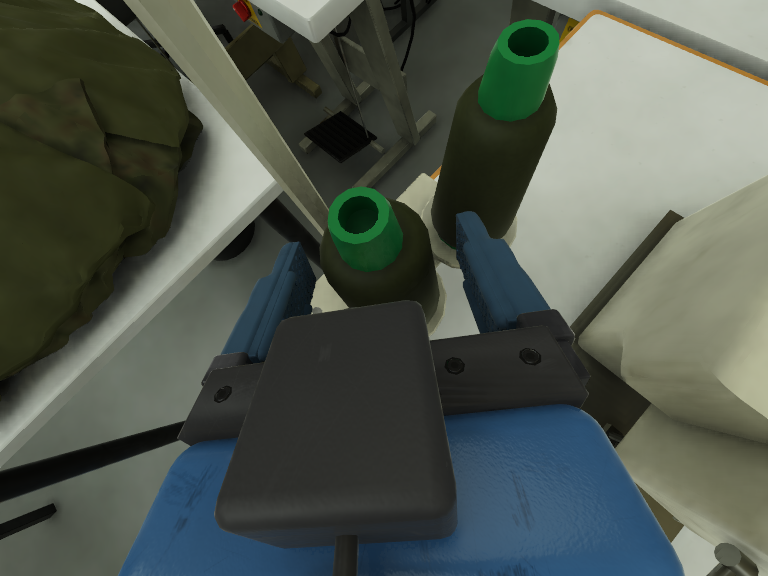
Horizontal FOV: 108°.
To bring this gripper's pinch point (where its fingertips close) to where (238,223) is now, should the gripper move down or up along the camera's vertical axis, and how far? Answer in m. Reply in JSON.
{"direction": "up", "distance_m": 0.063}

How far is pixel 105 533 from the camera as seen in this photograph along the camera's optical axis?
3.558 ft

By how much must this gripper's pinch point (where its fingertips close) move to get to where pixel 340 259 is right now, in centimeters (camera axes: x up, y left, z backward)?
(-0.9, 1.8, 2.8)

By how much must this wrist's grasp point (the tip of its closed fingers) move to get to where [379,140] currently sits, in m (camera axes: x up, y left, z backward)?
(0.689, 0.020, -1.182)

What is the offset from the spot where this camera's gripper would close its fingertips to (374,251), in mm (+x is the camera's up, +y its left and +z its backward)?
(-8, 2, 49)

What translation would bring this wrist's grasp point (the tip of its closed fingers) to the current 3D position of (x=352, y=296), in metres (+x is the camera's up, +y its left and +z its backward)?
(-0.026, 0.013, 0.025)

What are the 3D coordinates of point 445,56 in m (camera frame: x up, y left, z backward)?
(1.170, -0.311, -1.402)

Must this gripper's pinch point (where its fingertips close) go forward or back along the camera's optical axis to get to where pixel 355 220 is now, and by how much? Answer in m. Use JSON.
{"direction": "back", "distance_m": 0.041}

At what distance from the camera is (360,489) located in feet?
0.110

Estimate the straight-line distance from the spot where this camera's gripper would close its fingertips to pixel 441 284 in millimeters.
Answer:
115

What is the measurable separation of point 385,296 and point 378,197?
1.77 inches

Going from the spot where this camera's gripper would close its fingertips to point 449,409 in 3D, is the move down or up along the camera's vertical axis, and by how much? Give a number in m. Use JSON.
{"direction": "down", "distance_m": 0.048}

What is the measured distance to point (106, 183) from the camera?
29.6 cm

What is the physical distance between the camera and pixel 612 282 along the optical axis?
33.5 cm

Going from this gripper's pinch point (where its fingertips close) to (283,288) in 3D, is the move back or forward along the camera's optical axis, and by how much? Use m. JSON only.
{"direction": "back", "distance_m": 0.035}

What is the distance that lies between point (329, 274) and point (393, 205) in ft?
0.148

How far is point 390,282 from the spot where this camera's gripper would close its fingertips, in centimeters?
3.8

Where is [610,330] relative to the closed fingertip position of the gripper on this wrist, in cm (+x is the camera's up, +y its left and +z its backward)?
(-6.3, -22.1, -11.1)

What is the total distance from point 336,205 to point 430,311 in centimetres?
12.3

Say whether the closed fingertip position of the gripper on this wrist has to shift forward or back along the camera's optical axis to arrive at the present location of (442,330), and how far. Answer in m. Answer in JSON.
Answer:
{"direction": "forward", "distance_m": 0.193}
